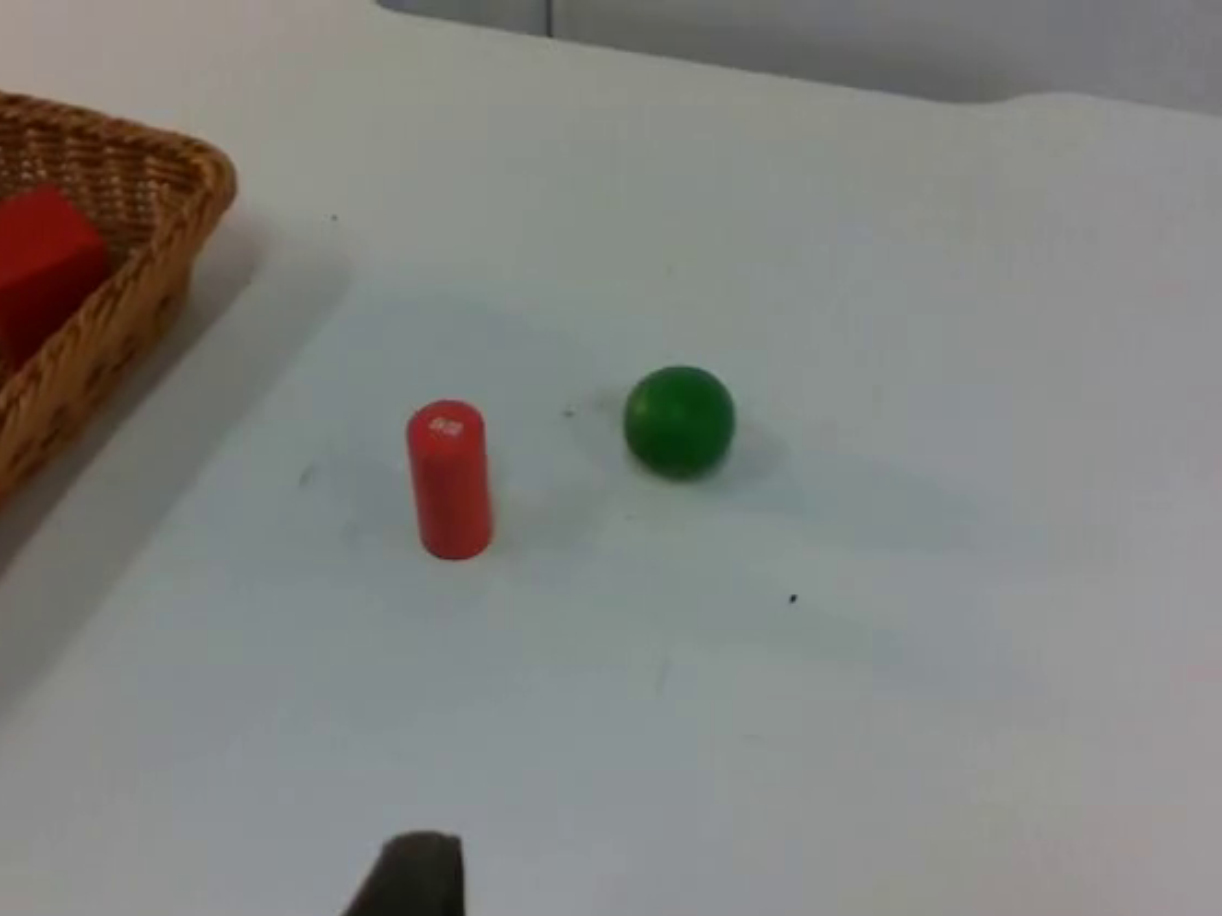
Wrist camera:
If columns are counted from the image's right edge, is the red block at (x=29, y=256)'s column number minus the green ball's positive or negative? -> positive
If the photo were rotated 180 degrees, which side would the red block at (x=29, y=256) end up on, left or right? -> right
